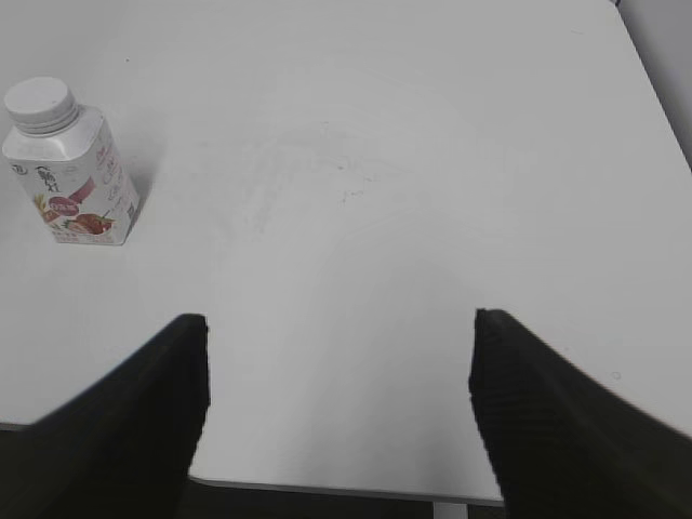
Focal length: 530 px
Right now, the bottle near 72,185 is 31 cm from the gripper tips.
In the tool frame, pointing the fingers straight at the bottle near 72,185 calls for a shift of 18 cm left and 4 cm down.
